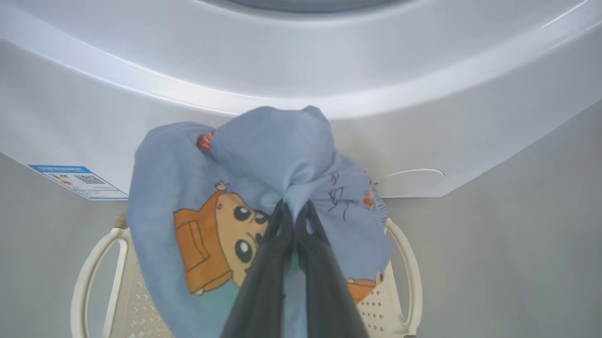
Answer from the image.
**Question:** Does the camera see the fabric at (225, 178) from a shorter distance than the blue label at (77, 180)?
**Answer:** yep

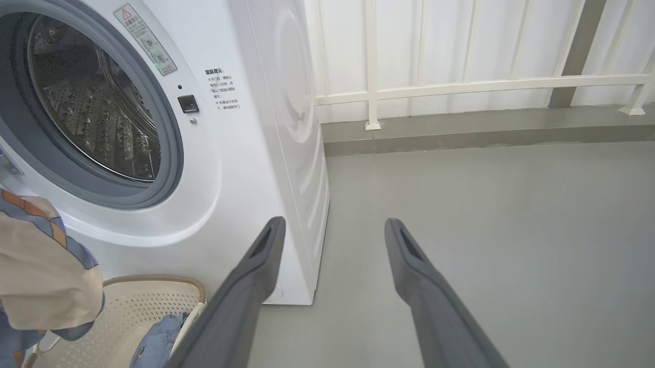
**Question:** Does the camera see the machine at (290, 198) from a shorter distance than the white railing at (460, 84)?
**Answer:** yep

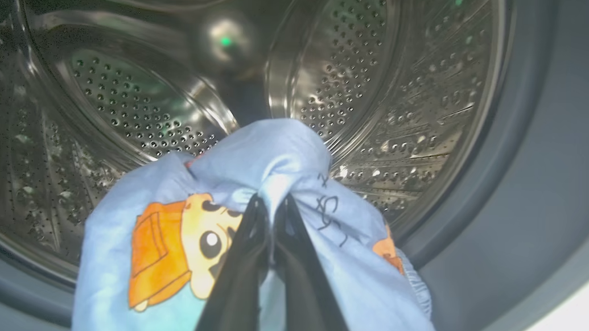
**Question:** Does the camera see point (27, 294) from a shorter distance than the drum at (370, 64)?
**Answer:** yep

